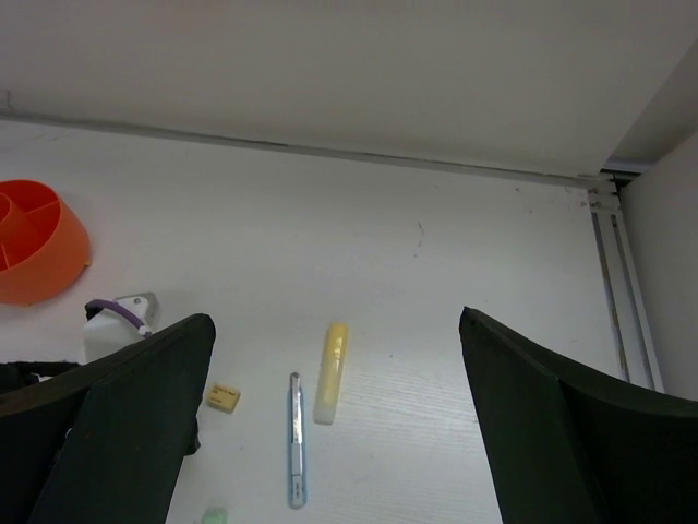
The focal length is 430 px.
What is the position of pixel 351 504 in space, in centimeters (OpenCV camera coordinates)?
(0.0, 25.4, 45.3)

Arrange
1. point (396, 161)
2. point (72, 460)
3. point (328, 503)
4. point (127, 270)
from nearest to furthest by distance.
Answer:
point (72, 460) < point (328, 503) < point (127, 270) < point (396, 161)

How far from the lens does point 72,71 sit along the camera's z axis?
67.6 cm

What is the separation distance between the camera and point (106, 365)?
0.10m

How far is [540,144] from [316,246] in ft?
1.25

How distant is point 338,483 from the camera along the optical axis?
463 mm

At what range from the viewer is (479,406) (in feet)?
0.43

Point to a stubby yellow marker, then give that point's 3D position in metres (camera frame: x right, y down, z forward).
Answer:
[331, 371], at (-0.024, 0.127, 0.514)

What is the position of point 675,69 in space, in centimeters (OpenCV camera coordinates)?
(41.2, -24.8, 54.1)

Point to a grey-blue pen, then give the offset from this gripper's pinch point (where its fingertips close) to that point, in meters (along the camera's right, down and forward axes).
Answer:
[296, 437], offset (-0.056, 0.173, 0.330)

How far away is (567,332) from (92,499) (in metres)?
0.59

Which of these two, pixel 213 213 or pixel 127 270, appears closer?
pixel 127 270

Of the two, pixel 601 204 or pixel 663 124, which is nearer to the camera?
pixel 663 124

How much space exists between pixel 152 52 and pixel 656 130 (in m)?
0.75

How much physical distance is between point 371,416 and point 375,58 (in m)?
0.46

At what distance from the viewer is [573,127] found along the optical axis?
2.065 feet

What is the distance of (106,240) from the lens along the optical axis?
620 mm

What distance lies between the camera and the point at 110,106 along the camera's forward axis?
0.73 metres

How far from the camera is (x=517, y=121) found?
636 mm
